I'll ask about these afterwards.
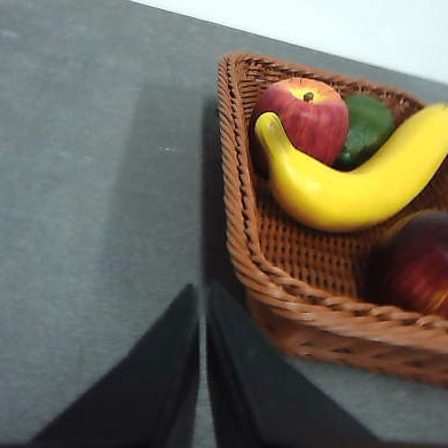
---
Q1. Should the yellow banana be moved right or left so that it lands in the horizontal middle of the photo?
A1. left

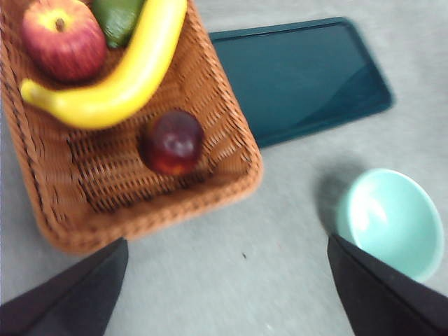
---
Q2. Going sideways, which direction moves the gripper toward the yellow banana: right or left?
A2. left

